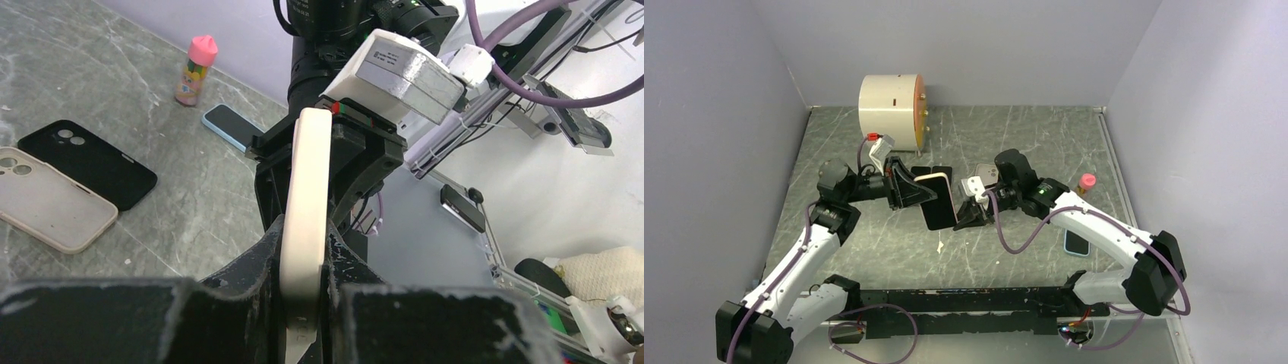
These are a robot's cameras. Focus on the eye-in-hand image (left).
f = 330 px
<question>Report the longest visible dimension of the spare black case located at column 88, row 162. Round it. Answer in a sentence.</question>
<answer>The estimate for the length of the spare black case located at column 88, row 162 is 16 cm.</answer>
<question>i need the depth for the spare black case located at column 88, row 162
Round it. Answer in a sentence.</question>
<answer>The spare black case located at column 88, row 162 is at a depth of 43 cm.</answer>
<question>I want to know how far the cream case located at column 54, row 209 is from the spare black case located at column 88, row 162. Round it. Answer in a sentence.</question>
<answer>The vector from the cream case located at column 54, row 209 to the spare black case located at column 88, row 162 has a length of 8 cm.</answer>
